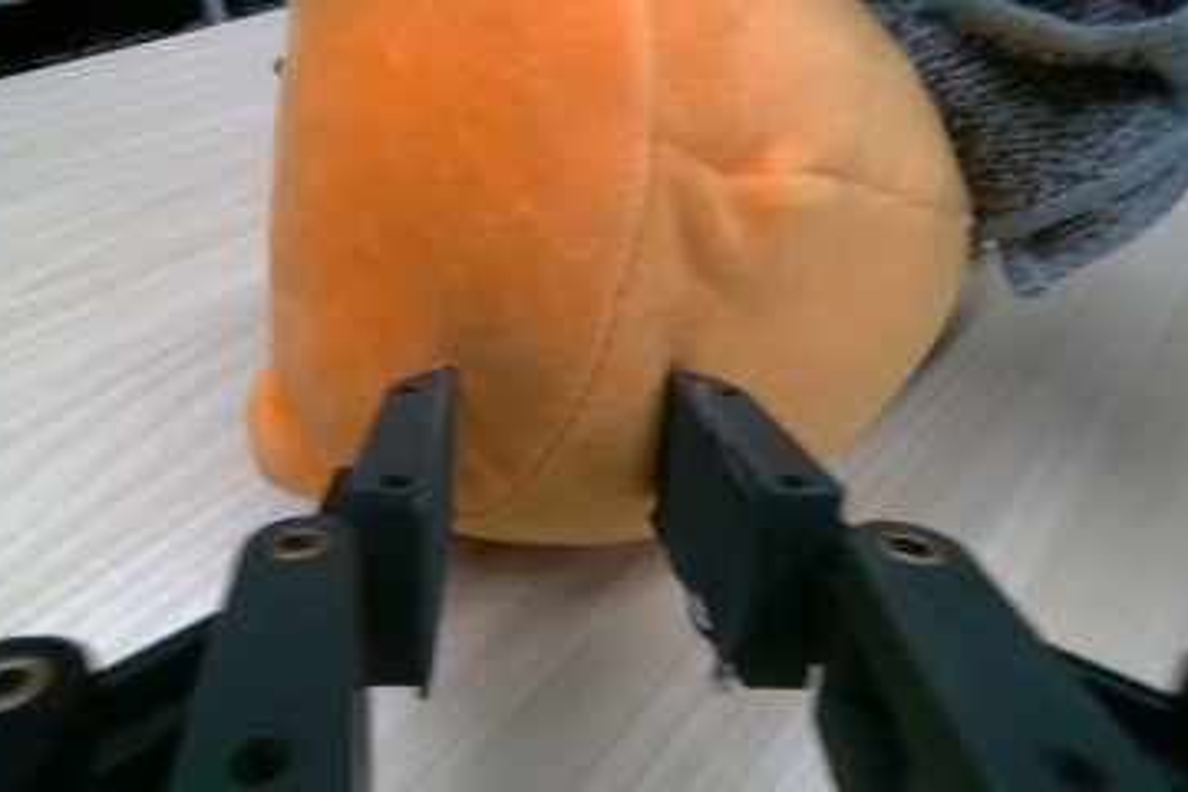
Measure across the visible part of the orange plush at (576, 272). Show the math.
Physical span ≈ 12.5 cm
Endpoints: (272, 272), (961, 272)
Apparent span = 961 − 272 = 689 px
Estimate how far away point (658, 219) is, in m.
0.10
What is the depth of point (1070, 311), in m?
0.21
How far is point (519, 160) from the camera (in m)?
0.10
